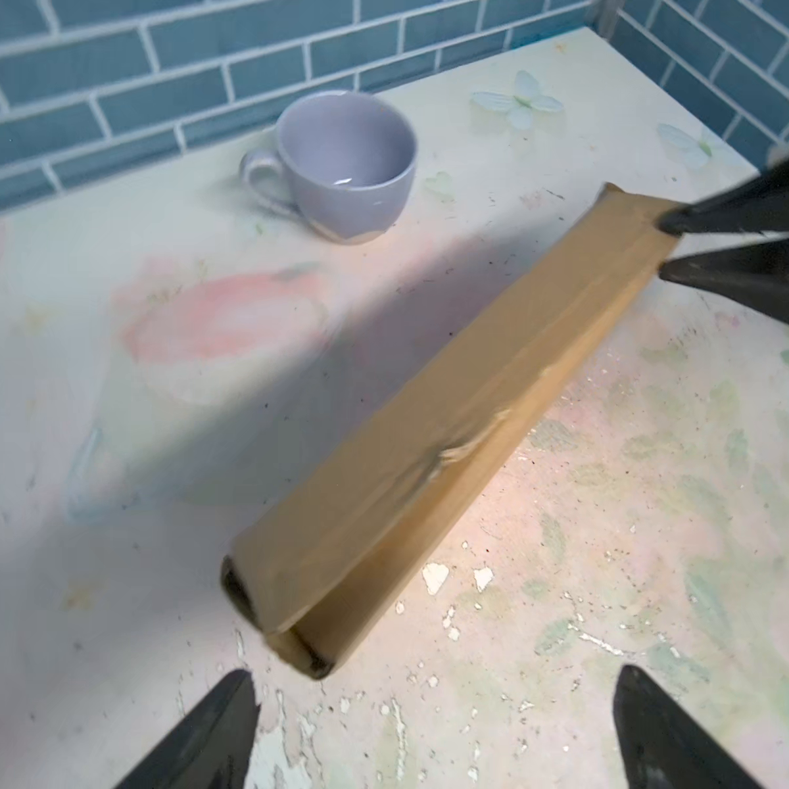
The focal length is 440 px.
In camera coordinates, the paper box at pixel (x=450, y=438) has a depth of 16.2 centimeters.
Relative to the jaws, the side-to-side position of the paper box at pixel (x=450, y=438) is 0.6 centimeters to the right.
